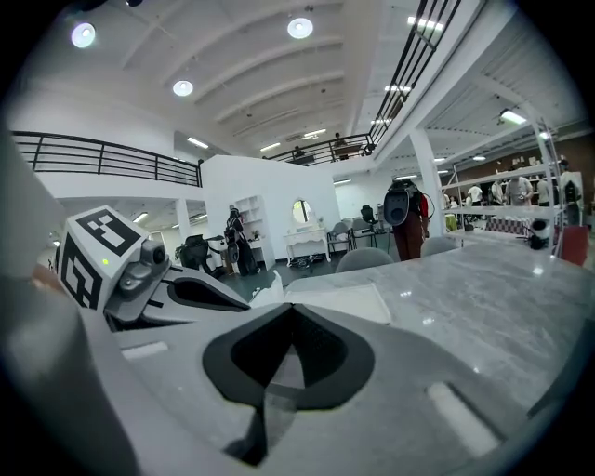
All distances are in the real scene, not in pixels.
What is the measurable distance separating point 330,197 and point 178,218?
413.0cm

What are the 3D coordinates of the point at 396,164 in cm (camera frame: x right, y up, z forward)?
(383.6, 271.8, 434.0)

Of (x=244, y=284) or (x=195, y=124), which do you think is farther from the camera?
(x=195, y=124)

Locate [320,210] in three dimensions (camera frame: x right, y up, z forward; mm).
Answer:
(575, 583, 3239)

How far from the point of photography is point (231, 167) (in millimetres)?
3603

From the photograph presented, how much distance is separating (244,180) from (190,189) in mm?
1811

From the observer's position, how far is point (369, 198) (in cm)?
489.8

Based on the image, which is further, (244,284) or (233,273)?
(233,273)

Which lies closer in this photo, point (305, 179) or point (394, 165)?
point (305, 179)

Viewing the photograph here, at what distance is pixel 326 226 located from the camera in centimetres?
323.8

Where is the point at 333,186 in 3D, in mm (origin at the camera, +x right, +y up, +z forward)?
(882, 1153, 3143)

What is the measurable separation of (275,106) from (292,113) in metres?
0.757

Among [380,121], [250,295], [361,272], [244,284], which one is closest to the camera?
[361,272]

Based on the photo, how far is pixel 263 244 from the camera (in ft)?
11.191

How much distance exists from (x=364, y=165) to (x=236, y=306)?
5186 millimetres

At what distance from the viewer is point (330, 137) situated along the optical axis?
200.40 inches

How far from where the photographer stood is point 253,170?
11.375 ft

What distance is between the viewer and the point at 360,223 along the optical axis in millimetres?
3204

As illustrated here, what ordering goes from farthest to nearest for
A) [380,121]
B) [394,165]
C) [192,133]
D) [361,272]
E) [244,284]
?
[394,165] → [192,133] → [380,121] → [244,284] → [361,272]

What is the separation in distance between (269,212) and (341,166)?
112.34 inches

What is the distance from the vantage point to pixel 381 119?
3013mm

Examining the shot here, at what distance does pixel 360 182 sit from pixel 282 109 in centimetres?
427.2

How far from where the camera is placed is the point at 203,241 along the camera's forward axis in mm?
2153
